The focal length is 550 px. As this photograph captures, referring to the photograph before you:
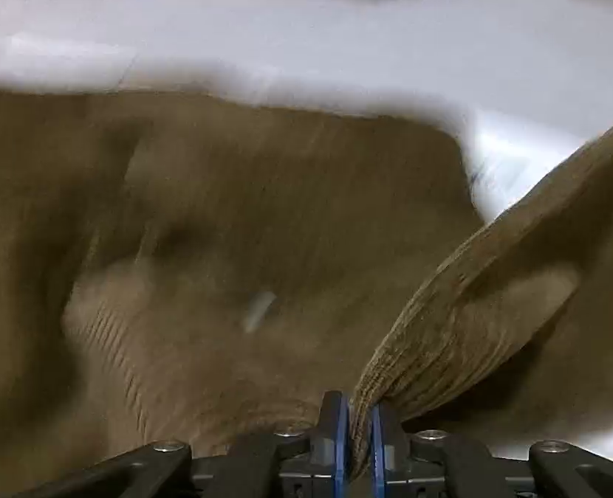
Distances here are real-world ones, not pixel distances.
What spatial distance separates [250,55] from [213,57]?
0.039m

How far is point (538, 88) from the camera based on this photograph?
54.4 centimetres

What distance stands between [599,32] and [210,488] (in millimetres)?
816

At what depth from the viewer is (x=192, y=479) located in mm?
83

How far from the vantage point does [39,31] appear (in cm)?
63.9

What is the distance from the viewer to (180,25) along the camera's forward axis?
0.626m

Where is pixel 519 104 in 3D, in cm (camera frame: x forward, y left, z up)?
(52.1, -21.4, 15.0)

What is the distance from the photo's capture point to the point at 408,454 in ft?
0.311

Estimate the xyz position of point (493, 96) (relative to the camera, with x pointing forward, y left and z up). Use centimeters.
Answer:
(52.8, -18.8, 15.9)

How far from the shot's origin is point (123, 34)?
616 mm

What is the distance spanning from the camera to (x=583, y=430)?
0.262m

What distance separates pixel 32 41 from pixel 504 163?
1.919 feet

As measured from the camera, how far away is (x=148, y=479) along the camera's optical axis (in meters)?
0.077

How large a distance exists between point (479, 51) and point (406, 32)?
0.090 metres

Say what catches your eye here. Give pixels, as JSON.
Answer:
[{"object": "corduroy leg", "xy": [552, 301]}]
